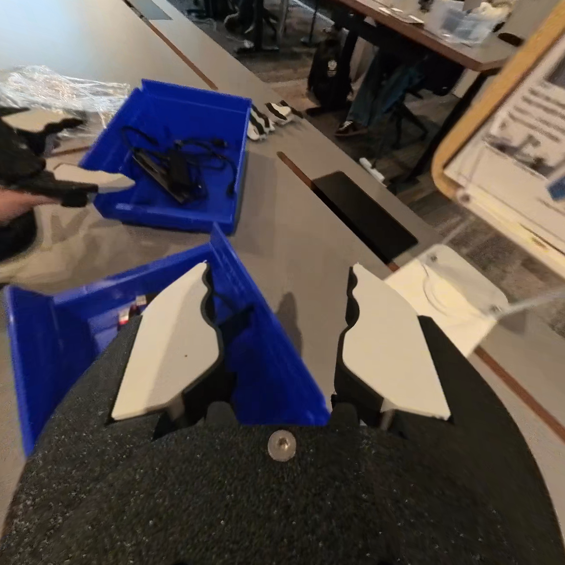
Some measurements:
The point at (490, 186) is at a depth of 30 centimetres.
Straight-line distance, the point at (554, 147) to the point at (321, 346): 35 centimetres.
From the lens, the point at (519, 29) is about 231 centimetres away.
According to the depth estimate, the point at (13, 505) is 4 centimetres from the camera.
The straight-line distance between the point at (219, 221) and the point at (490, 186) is 37 centimetres.
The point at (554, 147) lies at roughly 25 centimetres from the camera.
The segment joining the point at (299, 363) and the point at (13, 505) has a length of 20 centimetres.
